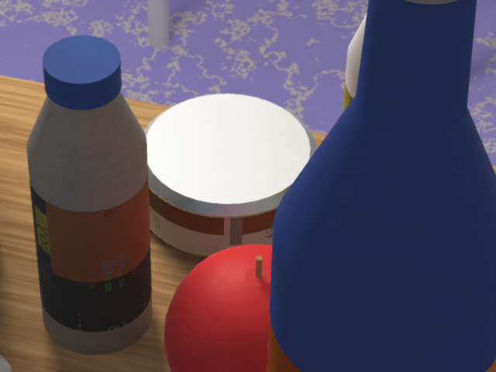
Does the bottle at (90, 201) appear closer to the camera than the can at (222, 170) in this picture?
yes
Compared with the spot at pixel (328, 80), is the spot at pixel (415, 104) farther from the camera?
no
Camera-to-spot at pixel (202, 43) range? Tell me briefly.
2.173 m.
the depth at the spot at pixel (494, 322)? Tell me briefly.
Roughly 0.495 m.
